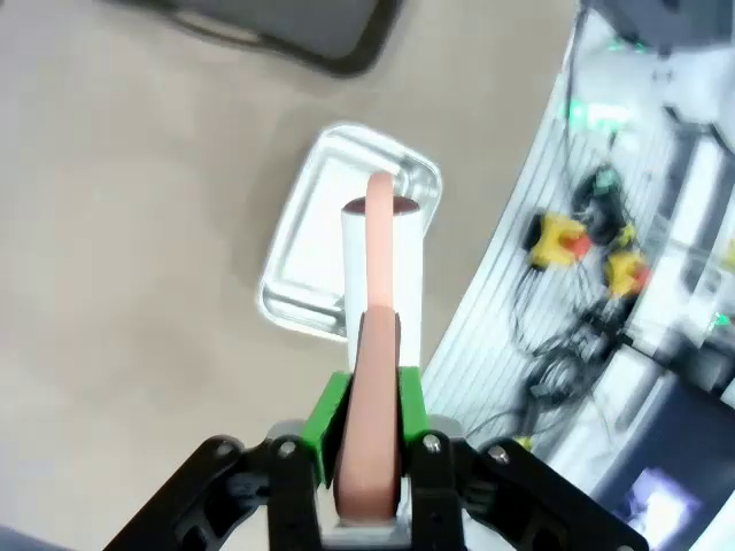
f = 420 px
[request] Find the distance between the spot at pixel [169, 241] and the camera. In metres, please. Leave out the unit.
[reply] 0.359
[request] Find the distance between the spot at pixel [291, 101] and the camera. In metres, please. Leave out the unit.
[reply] 0.352
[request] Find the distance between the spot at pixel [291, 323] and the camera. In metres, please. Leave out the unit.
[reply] 0.367
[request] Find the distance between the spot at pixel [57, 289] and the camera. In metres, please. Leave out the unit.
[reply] 0.332
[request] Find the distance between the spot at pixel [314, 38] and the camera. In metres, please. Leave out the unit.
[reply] 0.330
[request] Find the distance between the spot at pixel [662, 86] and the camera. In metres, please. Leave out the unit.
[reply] 0.462
